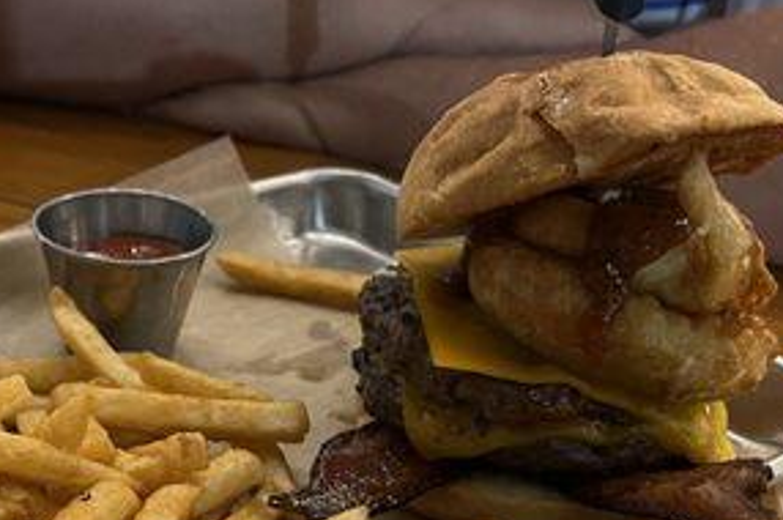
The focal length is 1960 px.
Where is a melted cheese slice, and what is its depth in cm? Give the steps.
Pixel: (524, 365)
Endpoints: (420, 316), (726, 461)
Size in pixels = √((726 - 420)² + (461 - 316)²) = 339 px
Physical size ≈ 10.3 cm
Depth = focal length × physical size / size in pixels = 1960 × 10.3 / 339 = 59.6 cm
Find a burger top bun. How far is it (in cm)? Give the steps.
Pixel: (587, 135)
Endpoints: (403, 173), (781, 105)
Size in pixels = √((781 - 403)² + (173 - 105)²) = 384 px
Physical size ≈ 10.8 cm
Depth = focal length × physical size / size in pixels = 1960 × 10.8 / 384 = 55.1 cm
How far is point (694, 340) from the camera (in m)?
0.579
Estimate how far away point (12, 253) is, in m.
0.749
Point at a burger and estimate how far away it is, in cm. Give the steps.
Pixel: (573, 310)
Endpoints: (475, 518), (688, 58)
Size in pixels = √((688 - 475)² + (518 - 58)²) = 507 px
Physical size ≈ 15.0 cm
Depth = focal length × physical size / size in pixels = 1960 × 15.0 / 507 = 58.0 cm
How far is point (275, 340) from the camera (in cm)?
73.7
